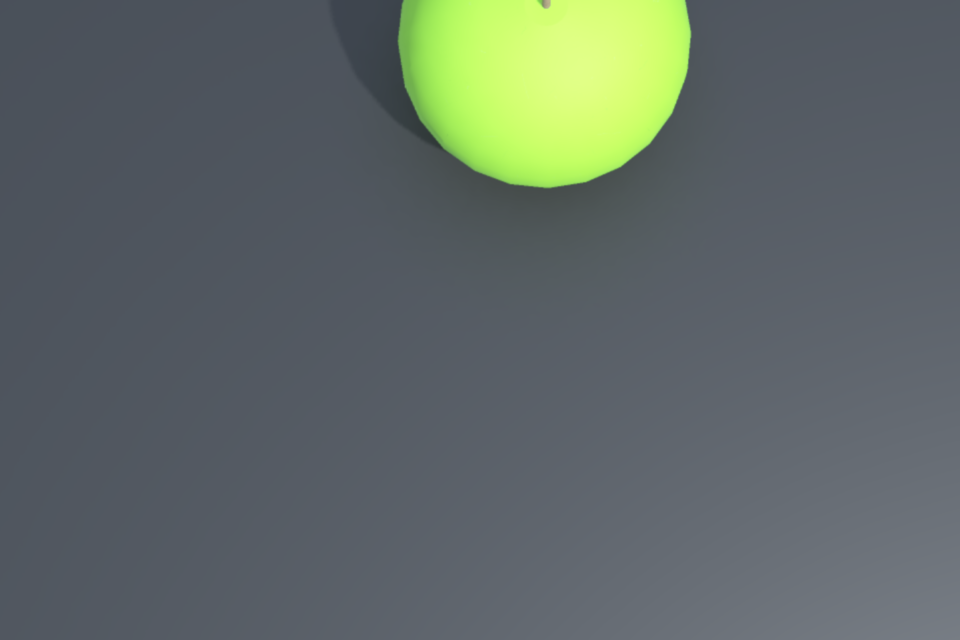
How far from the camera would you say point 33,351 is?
841 mm
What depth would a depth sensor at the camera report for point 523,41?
779 mm
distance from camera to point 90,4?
859 mm
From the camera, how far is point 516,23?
780 mm
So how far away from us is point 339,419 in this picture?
837 mm
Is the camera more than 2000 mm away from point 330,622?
no
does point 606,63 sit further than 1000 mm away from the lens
no
